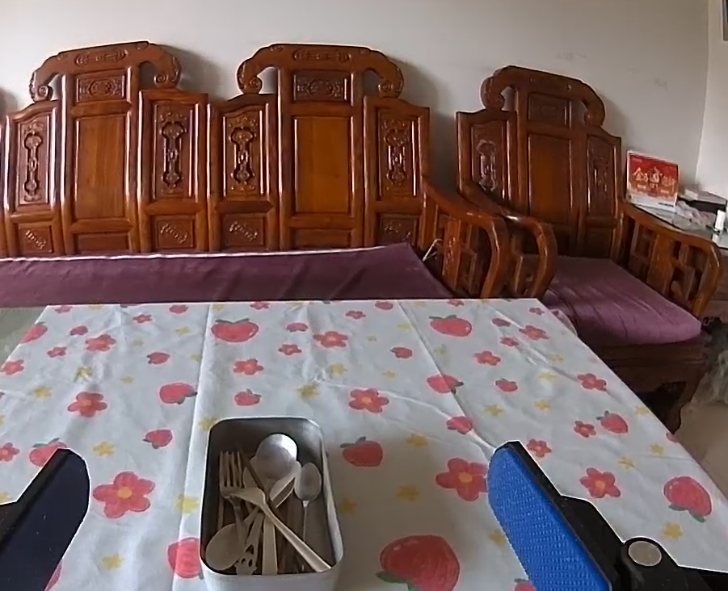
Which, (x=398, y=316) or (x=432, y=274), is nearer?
(x=398, y=316)

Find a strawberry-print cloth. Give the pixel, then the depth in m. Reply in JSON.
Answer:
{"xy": [452, 408], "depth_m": 0.668}

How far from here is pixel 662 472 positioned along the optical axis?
0.56 metres

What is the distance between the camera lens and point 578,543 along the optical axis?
0.254 ft

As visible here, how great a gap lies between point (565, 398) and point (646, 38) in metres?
1.74

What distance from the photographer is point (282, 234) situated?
4.989 ft

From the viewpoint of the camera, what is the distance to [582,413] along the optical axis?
673 millimetres

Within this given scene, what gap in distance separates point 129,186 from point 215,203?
28.3cm

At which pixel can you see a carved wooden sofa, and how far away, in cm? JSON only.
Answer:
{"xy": [208, 182], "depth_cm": 144.7}

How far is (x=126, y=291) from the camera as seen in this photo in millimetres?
1162

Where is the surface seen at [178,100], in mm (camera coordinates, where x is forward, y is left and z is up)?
(1379, 554, 613)

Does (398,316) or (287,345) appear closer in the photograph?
(287,345)

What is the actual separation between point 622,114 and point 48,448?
2.08 metres

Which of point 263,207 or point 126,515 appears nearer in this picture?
point 126,515

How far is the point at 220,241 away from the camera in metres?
1.49

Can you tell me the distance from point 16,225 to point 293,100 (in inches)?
39.41

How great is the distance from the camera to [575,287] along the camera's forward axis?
4.476 ft

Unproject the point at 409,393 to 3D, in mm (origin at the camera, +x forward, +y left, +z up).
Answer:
(691, -65, -137)

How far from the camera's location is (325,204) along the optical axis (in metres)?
1.53
